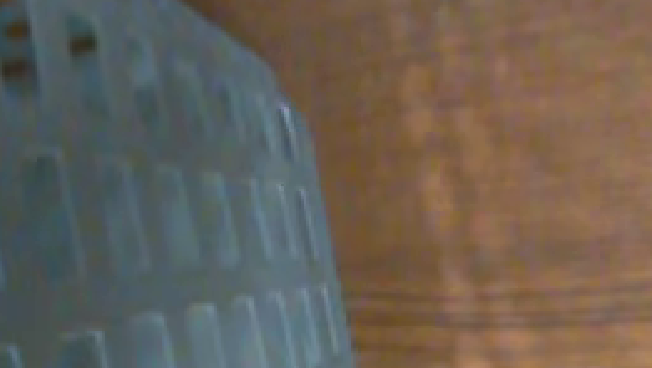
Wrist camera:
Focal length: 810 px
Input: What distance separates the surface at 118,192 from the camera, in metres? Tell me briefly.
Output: The camera is separated from the surface at 118,192 by 0.196 m.
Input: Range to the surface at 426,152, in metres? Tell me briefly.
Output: From the lens, the surface at 426,152 is about 0.336 m away.
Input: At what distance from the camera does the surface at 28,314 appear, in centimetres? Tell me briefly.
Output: The depth of the surface at 28,314 is 15.2 cm.
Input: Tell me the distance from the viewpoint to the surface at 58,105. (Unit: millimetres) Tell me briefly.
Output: The distance between the lens and the surface at 58,105 is 183 mm.
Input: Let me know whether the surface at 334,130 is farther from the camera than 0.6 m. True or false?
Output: False.
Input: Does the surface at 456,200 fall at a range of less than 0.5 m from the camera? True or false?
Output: True.
